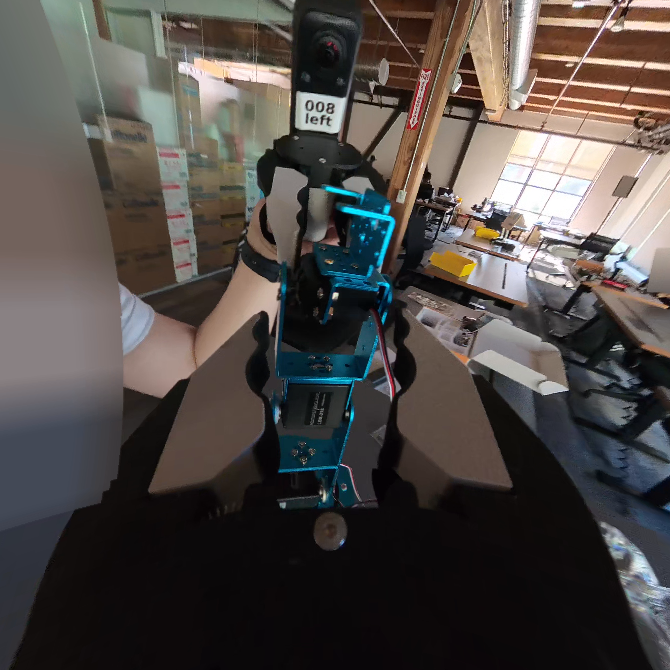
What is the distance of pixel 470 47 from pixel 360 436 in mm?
5224

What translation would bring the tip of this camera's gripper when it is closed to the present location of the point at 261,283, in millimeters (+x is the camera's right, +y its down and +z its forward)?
(-87, -48, 186)

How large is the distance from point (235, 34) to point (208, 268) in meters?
3.272

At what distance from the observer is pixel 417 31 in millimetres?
4673

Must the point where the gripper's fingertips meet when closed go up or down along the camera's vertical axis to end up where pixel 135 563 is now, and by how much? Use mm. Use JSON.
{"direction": "down", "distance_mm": 53}

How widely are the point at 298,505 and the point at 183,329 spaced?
0.299 meters

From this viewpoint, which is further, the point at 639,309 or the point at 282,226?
the point at 639,309

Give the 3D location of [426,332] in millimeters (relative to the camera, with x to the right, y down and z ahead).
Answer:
(37, -1, 112)

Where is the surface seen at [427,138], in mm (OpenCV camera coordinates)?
(925, -1971, 2818)

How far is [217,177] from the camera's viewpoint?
2.725 metres

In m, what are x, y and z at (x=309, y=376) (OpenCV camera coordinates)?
(-0.015, 0.024, 0.165)

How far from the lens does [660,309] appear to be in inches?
95.71

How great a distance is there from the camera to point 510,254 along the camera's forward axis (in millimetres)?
3345

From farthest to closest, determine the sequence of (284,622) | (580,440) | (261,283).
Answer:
(580,440) > (261,283) > (284,622)

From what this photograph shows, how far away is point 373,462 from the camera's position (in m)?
0.390

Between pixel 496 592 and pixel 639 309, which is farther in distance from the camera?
pixel 639 309

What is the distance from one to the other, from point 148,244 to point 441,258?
8.021 feet

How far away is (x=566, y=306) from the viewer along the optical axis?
4.042 metres

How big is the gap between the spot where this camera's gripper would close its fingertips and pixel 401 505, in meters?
0.109

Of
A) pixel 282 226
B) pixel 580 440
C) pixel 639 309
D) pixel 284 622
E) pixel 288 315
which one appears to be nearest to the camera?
pixel 284 622

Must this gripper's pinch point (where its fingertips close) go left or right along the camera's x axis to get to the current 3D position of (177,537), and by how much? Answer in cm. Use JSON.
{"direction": "left", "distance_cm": 2.6}

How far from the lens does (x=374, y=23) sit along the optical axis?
14.746 ft

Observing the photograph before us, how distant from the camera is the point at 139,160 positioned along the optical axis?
2098 millimetres

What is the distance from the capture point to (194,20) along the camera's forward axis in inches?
137.17

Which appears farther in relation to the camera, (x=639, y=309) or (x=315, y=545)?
(x=639, y=309)

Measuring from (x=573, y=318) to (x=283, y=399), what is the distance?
17.067 feet

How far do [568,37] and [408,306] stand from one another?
18.001ft
